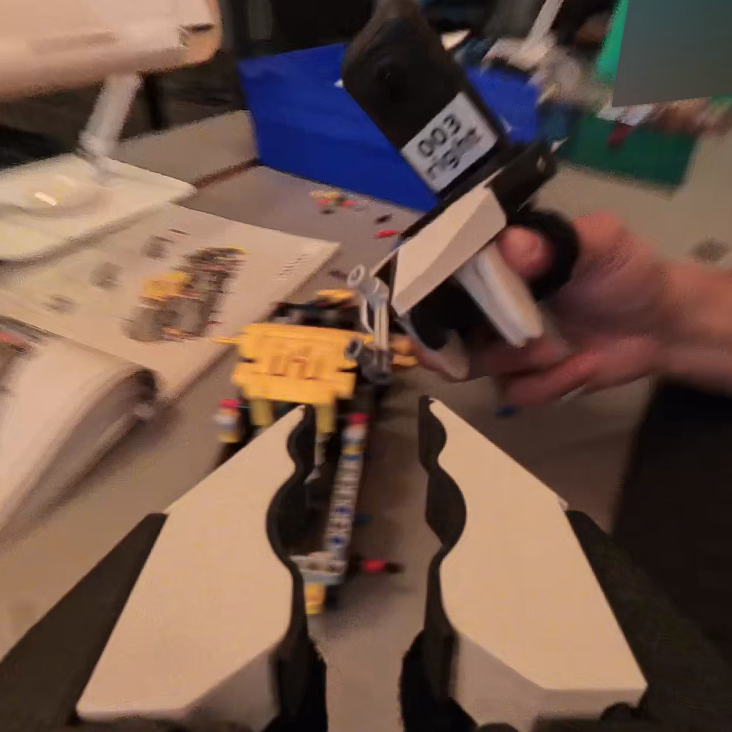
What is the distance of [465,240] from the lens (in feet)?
0.596

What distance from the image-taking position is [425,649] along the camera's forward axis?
0.203 meters

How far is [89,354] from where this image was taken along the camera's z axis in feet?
0.981

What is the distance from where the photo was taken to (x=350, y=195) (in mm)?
636

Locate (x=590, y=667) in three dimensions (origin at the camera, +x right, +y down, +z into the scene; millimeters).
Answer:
(29, 40, 61)

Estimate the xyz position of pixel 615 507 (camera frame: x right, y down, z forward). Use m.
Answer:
(0.141, 0.082, 0.280)

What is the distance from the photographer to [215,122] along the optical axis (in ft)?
2.691

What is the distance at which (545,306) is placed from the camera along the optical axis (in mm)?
272

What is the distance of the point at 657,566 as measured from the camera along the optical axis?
0.231 meters

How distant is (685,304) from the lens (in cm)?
28.3

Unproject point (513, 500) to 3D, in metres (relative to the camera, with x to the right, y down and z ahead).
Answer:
(0.027, 0.026, 0.093)

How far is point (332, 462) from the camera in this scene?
0.261 metres
